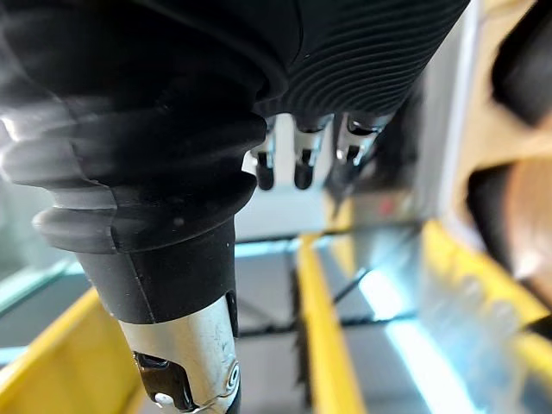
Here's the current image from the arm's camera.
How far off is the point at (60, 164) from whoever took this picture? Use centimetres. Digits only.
5.2
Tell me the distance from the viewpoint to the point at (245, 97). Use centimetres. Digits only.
6.6
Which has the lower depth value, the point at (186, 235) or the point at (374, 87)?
point at (186, 235)
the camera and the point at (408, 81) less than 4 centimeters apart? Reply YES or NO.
NO
